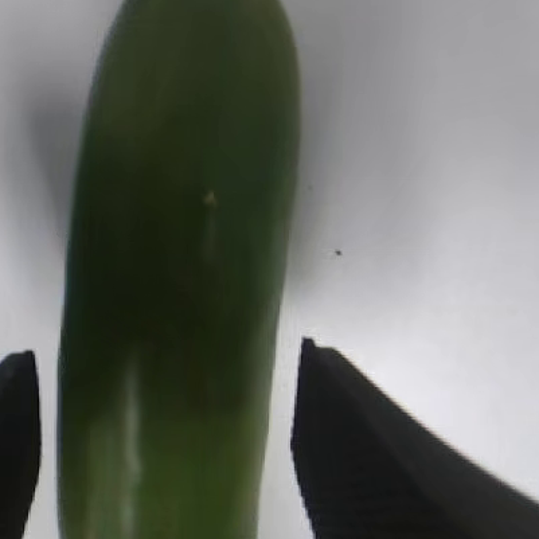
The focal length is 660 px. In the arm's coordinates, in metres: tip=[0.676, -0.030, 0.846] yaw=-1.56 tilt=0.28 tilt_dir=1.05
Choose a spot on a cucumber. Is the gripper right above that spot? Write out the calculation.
Cucumber: at (178, 299)
Spot straight below the gripper: (167, 397)
Error right in the image ≈ 0.002 m
Error up in the image ≈ 0.020 m
Image right, in the arm's axes = (cos(yaw), sin(yaw)) = (cos(-1.56), sin(-1.56)) = (0.011, -1.000)
Image up, in the arm's axes = (-sin(yaw), cos(yaw)) = (1.000, 0.011)
Move = error right × image right + error up × image up = 0.002 × (0.011, -1.000) + 0.020 × (1.000, 0.011) = (0.020, -0.002) m
Goal = tip + move = (0.676, -0.030) + (0.020, -0.002) = (0.696, -0.032) m
Length of the move = √(0.020² + (-0.002)²) = 0.02010 m
Lined up (within 0.02 m)? 0.02010 ≥ 0.02, so no
